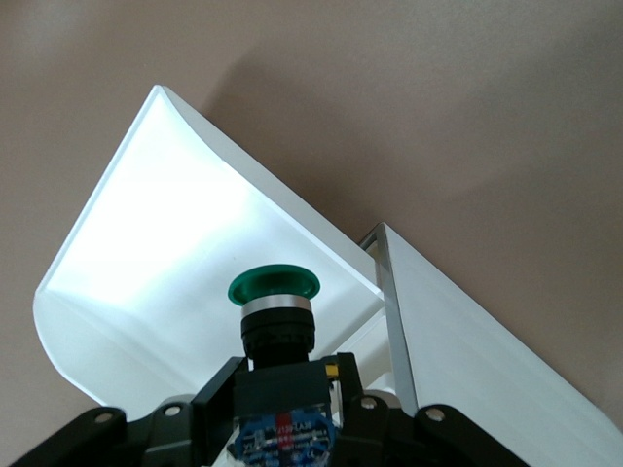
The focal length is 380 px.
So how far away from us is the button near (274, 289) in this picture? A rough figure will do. 16cm
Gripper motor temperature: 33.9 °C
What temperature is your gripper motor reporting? 33.9 °C
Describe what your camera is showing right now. A green-capped push button with a black body sits between black gripper parts, in front of a brightly lit white open shape and a white panel against a brownish surface.
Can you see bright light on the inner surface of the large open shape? Yes, its inner surface is brightly lit.
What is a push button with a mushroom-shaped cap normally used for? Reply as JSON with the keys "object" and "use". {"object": "push button", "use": "pressed by hand to start, stop or trigger a machine or circuit"}
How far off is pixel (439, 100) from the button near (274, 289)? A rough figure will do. 27cm
